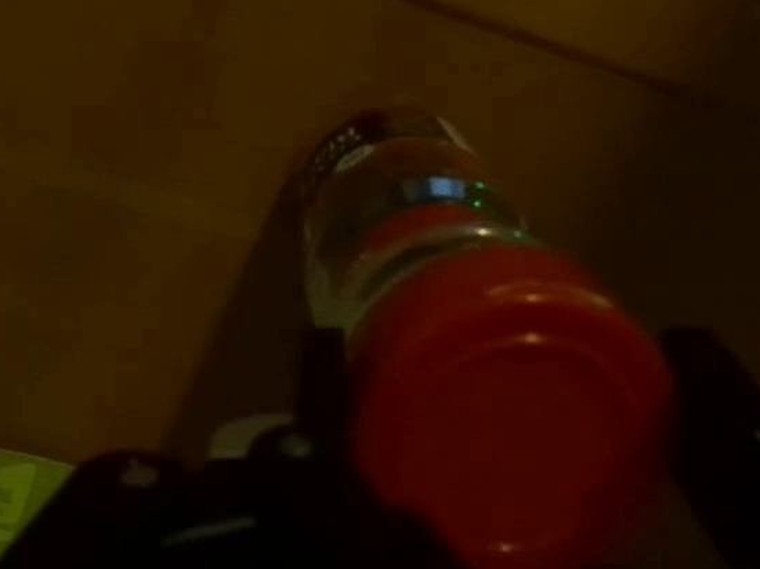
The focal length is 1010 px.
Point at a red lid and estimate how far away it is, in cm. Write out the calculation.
Pixel: (514, 380)
Endpoints: (392, 291), (627, 532)
Apparent size = √((627 - 392)² + (532 - 291)²) = 337 px
Real size ≈ 5.3 cm
Depth = focal length · real size / apparent size = 1010 · 5.3 / 337 = 15.9 cm
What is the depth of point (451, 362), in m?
0.15
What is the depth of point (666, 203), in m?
0.30
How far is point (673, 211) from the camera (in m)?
0.30
